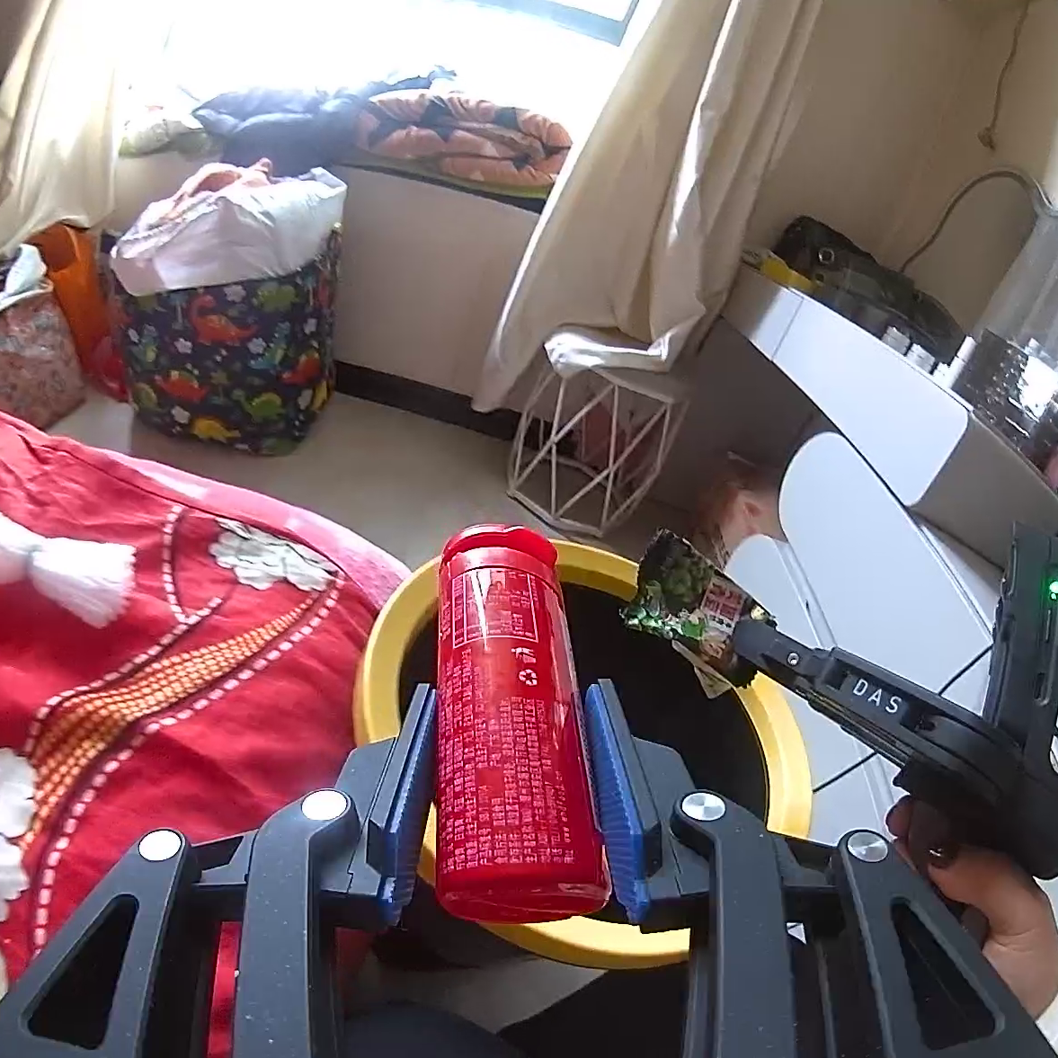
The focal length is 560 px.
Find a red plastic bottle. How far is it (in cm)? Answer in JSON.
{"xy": [508, 719], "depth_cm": 10.3}
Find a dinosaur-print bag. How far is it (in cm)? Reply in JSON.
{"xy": [229, 360], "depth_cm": 97.1}
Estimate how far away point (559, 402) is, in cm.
118.2
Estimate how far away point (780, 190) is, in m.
1.00
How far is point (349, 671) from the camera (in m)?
0.29
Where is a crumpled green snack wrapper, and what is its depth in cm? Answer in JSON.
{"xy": [679, 602], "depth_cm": 25.9}
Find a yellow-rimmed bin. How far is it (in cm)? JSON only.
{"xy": [382, 647], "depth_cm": 26.5}
